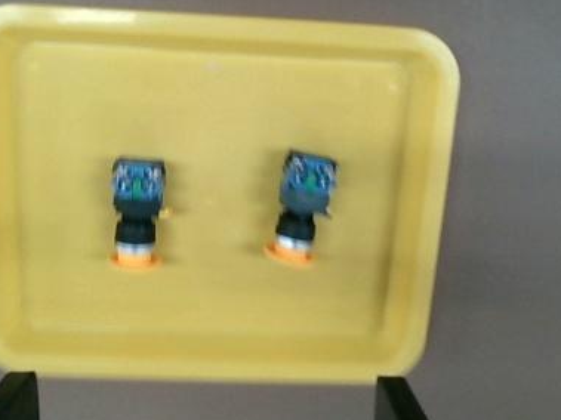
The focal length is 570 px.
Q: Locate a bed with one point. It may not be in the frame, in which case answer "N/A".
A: N/A
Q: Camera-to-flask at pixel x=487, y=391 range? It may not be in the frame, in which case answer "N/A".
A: N/A
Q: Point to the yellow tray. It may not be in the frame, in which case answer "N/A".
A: x=203, y=357
